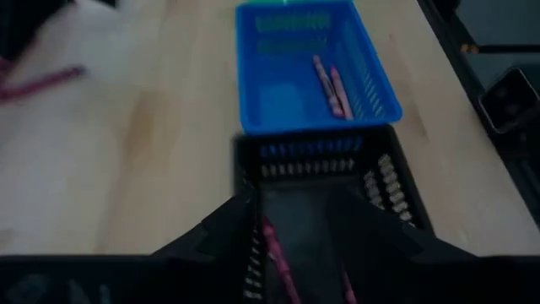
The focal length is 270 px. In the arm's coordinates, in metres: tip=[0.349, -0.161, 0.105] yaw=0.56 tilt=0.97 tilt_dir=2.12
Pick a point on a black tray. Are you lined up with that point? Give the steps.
Black tray: at (388, 186)
Where the gripper would land, going straight down: (287, 263)
Offset right in the picture ≈ 0.070 m
Offset up in the picture ≈ 0.041 m
Picture right, in the arm's axes = (cos(yaw), sin(yaw)) = (cos(0.56), sin(0.56)) = (0.847, 0.531)
Picture up, in the arm's axes = (-sin(yaw), cos(yaw)) = (-0.531, 0.847)
Move = offset right × picture right + offset up × picture up = 0.070 × (0.847, 0.531) + 0.041 × (-0.531, 0.847) = (0.038, 0.072) m
New position = tip + move = (0.349, -0.161) + (0.038, 0.072) = (0.387, -0.089) m
Distance to move = √(0.038² + 0.072²) = 0.081 m
Lined up (within 0.02 m)? 0.081 ≥ 0.02, so no
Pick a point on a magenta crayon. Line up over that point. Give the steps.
Magenta crayon: at (274, 248)
Where the gripper would land, going straight down: (287, 263)
Offset right in the picture ≈ -0.008 m
Offset up in the picture ≈ 0.010 m
Picture right, in the arm's axes = (cos(yaw), sin(yaw)) = (cos(0.56), sin(0.56)) = (0.847, 0.531)
Picture up, in the arm's axes = (-sin(yaw), cos(yaw)) = (-0.531, 0.847)
Move = offset right × picture right + offset up × picture up = -0.008 × (0.847, 0.531) + 0.010 × (-0.531, 0.847) = (-0.012, 0.004) m
New position = tip + move = (0.349, -0.161) + (-0.012, 0.004) = (0.337, -0.157) m
Distance to move = √((-0.012)² + 0.004²) = 0.013 m
Lined up already (within 0.02 m)? 0.013 < 0.02, so yes
